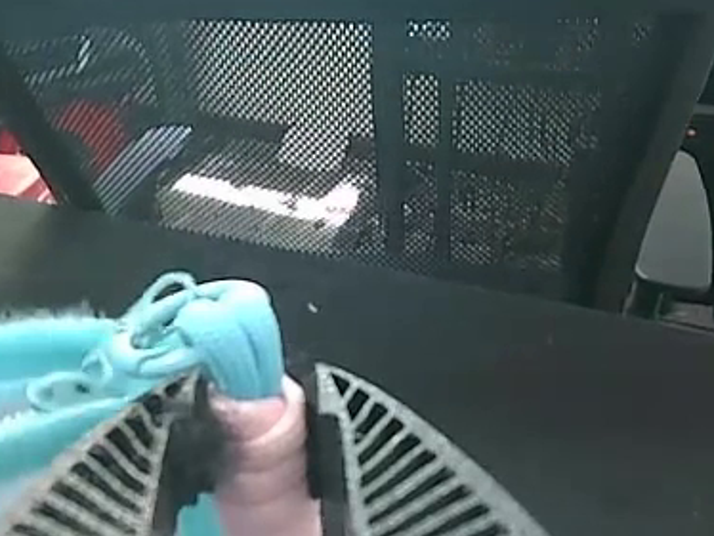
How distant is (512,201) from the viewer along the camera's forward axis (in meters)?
0.486

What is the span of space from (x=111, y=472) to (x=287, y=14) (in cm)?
36.6

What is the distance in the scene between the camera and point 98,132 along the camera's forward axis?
1.760 feet

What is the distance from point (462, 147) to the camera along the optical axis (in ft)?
1.543

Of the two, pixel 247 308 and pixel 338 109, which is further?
pixel 338 109

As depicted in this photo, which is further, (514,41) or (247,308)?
(514,41)

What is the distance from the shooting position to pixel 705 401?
1.285 ft

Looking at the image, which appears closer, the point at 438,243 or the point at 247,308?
the point at 247,308

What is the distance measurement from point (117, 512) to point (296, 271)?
15.78 inches

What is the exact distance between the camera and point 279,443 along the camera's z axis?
5.24 inches

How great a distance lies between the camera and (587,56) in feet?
1.386

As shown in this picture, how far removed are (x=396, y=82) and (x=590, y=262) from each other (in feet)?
0.504

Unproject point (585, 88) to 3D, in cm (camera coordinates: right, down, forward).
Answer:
(11.5, -9.1, 43.5)

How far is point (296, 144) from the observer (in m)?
0.493

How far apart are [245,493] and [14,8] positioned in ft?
1.406

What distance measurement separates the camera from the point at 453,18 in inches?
16.62

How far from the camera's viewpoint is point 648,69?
1.379 feet

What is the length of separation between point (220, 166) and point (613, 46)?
9.34 inches

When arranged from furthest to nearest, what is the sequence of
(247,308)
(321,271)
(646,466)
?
1. (321,271)
2. (646,466)
3. (247,308)

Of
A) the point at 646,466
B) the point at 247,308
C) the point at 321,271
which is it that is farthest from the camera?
the point at 321,271

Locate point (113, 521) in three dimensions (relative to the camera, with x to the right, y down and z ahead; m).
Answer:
(-0.027, 0.028, 0.097)

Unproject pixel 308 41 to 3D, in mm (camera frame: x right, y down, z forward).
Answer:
(-25, -118, 446)

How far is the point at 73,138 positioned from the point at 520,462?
348mm
